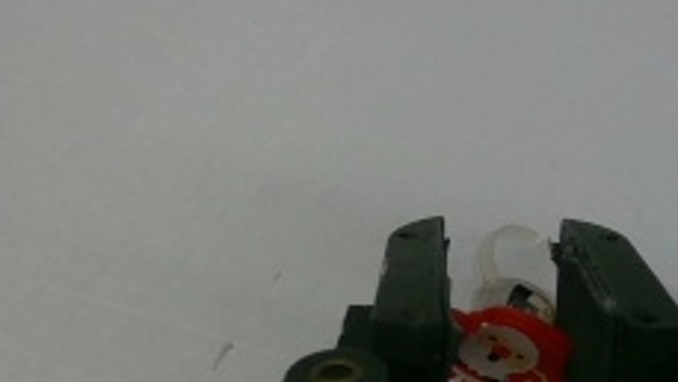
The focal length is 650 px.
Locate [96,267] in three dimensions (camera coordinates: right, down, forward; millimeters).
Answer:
(-51, 17, 146)

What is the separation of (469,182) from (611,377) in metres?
0.08

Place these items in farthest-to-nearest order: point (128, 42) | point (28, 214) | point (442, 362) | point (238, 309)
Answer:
1. point (128, 42)
2. point (28, 214)
3. point (238, 309)
4. point (442, 362)

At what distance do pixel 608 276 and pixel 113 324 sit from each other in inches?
3.93

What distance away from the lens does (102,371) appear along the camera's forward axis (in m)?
0.13

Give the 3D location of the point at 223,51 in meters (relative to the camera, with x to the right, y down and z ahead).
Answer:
(-0.030, -0.037, 0.181)

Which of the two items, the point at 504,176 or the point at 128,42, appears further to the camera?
the point at 128,42

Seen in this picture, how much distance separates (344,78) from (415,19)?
0.092 ft

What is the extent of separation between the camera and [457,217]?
0.455ft

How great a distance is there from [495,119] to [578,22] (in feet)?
0.14

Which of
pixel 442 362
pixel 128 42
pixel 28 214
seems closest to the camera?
pixel 442 362

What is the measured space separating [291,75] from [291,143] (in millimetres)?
23

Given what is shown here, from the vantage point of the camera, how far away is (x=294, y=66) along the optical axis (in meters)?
0.17

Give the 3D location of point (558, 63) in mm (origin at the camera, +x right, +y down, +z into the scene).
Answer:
(56, -33, 161)

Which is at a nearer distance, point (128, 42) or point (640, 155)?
point (640, 155)

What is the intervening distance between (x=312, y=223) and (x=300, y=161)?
18 mm

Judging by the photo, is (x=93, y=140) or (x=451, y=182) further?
(x=93, y=140)

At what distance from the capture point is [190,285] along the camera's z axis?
140 mm

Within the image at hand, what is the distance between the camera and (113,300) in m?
0.14

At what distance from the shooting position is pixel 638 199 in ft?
0.44

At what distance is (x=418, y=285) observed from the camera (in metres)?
0.08

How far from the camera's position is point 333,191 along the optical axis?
0.15 metres

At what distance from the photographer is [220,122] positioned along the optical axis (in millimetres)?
166
